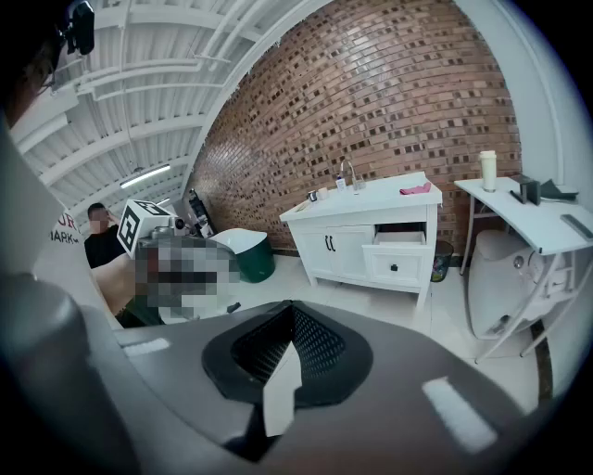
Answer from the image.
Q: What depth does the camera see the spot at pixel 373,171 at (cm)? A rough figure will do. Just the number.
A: 119
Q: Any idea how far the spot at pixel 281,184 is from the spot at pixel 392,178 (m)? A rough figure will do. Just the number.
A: 1.36
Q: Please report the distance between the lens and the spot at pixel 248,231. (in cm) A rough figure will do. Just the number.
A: 218
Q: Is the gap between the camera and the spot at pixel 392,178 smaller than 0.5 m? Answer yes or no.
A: no
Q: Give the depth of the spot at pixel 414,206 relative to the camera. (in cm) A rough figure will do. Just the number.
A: 59
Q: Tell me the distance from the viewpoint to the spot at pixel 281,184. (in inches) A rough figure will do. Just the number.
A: 74
